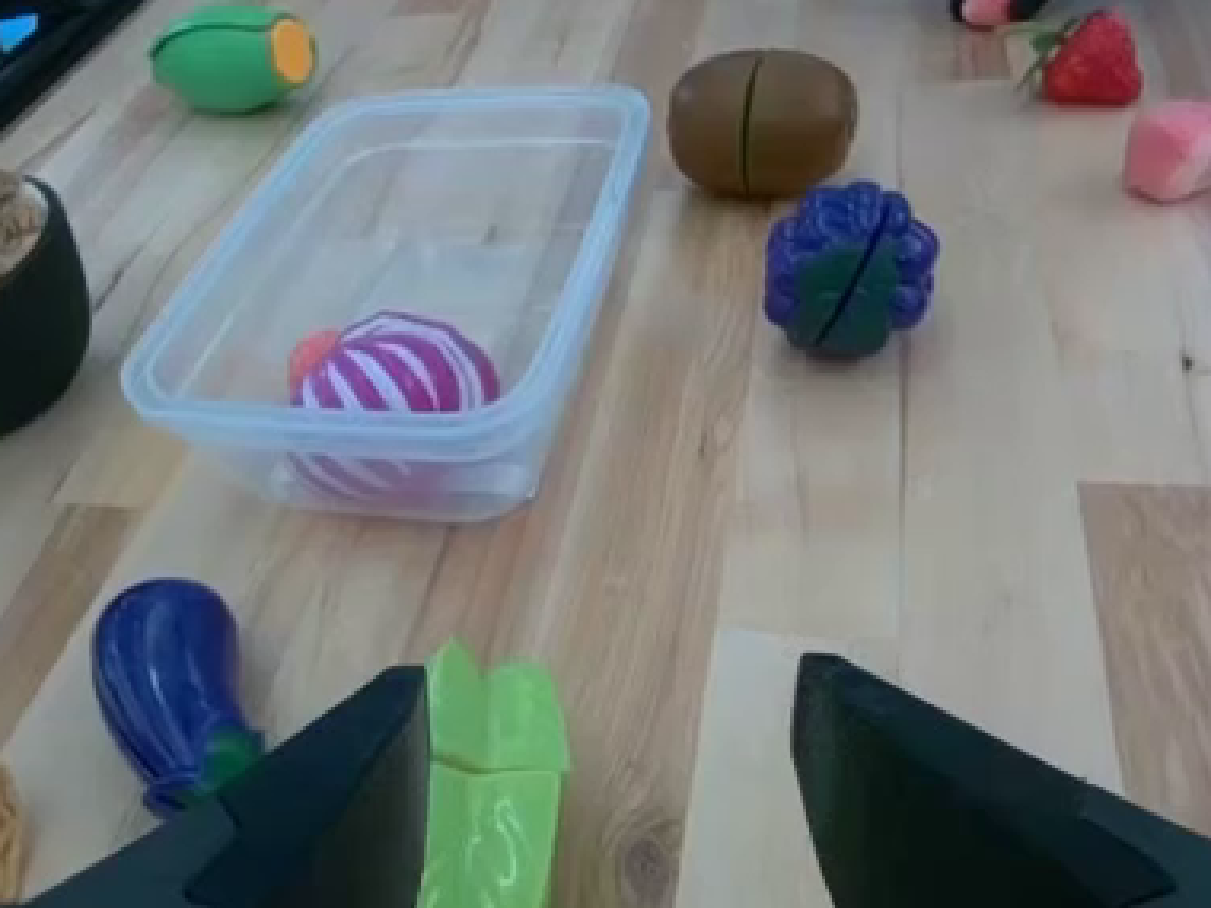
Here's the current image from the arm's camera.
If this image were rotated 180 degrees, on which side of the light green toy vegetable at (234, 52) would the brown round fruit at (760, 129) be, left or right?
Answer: left
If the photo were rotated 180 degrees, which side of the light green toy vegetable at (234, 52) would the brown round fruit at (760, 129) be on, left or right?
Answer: left
